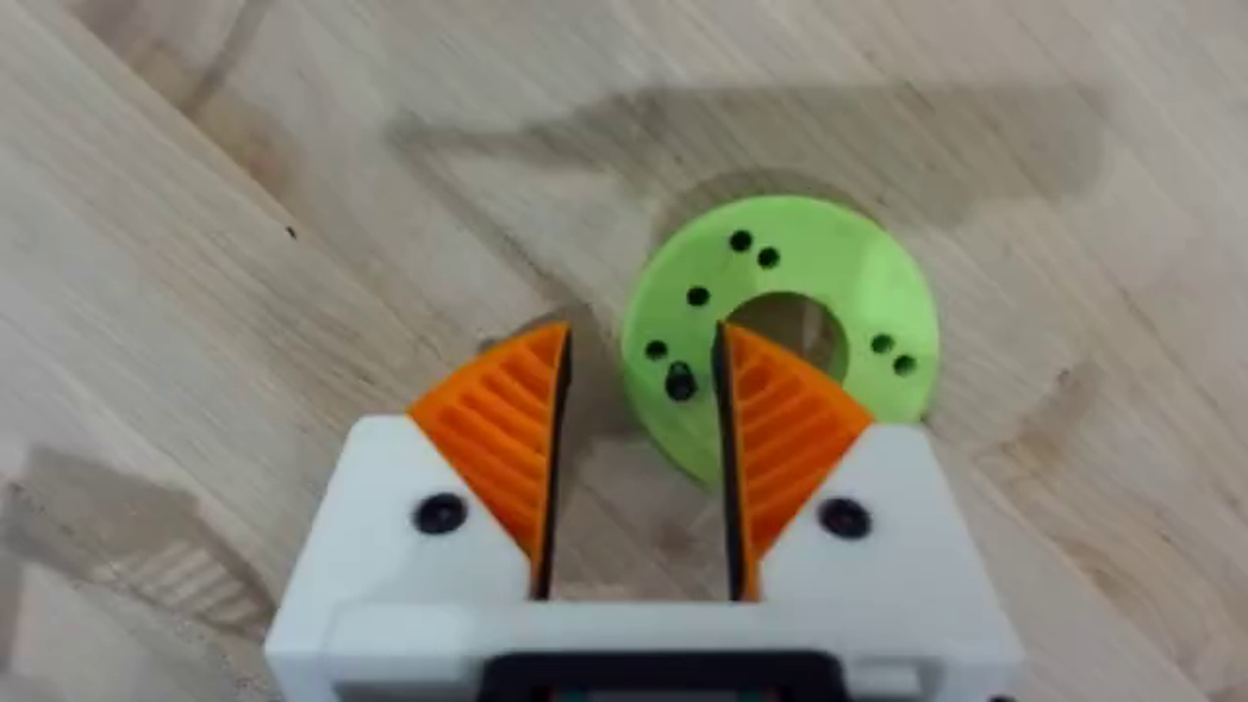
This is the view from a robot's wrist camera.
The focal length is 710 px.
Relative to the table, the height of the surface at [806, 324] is 1.7 centimeters.
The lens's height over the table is 21.9 centimeters.
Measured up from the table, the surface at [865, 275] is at 3.5 centimeters.
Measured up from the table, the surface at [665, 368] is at 3.5 centimeters.
